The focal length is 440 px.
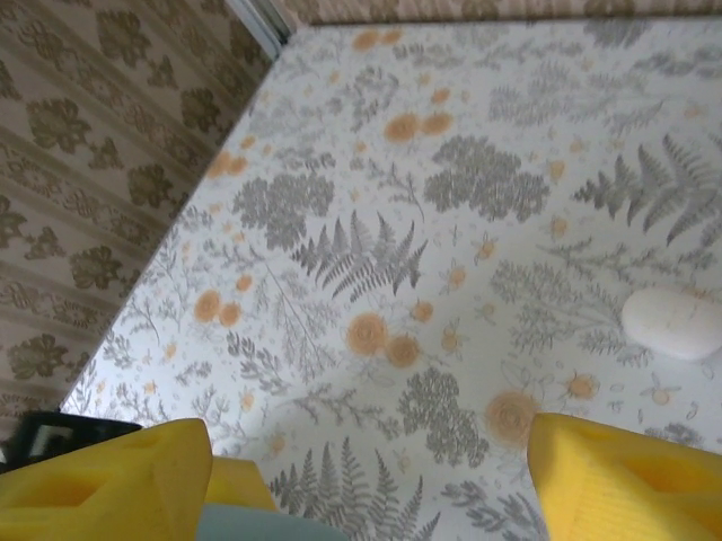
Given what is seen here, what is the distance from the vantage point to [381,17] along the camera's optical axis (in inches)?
23.82

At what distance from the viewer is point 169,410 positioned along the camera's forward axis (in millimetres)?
481

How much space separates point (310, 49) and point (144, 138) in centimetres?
27.3

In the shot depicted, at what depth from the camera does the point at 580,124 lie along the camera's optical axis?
1.319 ft

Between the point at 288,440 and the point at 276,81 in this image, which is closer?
the point at 288,440

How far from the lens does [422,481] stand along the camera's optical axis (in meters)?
0.34

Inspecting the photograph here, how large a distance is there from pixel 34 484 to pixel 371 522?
0.33m

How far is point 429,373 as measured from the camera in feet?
1.22

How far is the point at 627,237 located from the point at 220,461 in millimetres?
335

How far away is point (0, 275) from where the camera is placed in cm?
54.1

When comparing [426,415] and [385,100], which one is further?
[385,100]

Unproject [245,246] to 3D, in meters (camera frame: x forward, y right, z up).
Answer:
(0.534, -0.144, 0.029)

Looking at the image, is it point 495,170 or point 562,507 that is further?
point 495,170

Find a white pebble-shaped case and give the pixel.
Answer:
[675, 321]

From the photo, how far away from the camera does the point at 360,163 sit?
1.652 feet

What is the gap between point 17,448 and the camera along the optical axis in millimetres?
155

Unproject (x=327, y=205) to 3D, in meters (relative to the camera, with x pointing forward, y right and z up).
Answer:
(0.500, -0.041, 0.073)

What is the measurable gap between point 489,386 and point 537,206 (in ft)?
0.53
